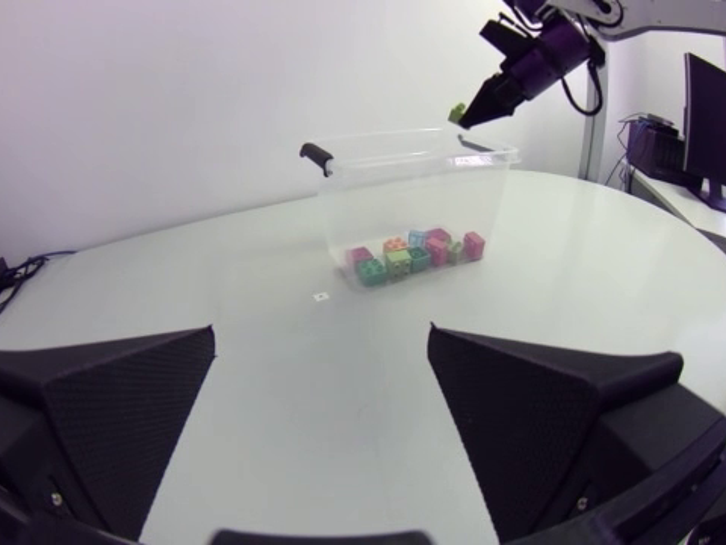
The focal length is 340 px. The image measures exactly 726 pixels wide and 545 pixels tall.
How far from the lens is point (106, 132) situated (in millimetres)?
505

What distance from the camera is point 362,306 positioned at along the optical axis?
1.447 ft

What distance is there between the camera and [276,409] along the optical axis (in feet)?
1.00

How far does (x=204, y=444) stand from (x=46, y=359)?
0.28 m

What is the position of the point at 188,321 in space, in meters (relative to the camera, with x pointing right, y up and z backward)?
(-0.229, -0.069, -0.410)

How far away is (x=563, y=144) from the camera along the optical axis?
1144 mm

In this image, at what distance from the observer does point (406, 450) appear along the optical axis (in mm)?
269

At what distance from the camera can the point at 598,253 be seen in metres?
0.54

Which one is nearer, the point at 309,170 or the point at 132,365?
the point at 132,365

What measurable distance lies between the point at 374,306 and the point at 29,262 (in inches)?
30.21

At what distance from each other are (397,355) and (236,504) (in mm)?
224

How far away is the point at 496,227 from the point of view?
628 millimetres

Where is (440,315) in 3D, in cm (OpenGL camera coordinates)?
(9.9, -5.5, -42.3)

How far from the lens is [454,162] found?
367 mm

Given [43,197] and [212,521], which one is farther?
[43,197]

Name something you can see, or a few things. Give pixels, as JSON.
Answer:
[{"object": "lime-green brick", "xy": [456, 112]}, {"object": "black handle", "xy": [315, 156]}]

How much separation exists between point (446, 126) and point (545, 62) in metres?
0.60

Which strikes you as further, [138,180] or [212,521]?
[138,180]
